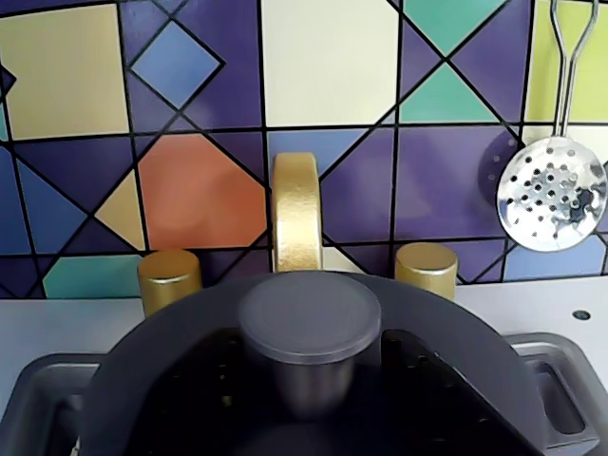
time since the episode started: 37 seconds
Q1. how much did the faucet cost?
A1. can't tell its price from a photo.

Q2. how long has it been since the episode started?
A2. 37 seconds

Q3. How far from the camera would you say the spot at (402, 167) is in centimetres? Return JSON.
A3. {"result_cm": 27.9}

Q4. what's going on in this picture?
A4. a dark round object with a knob on top is in front of a sink with a gold faucet, a colorful tiled wall and a hanging metal skimmer.

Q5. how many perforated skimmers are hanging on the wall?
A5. just one

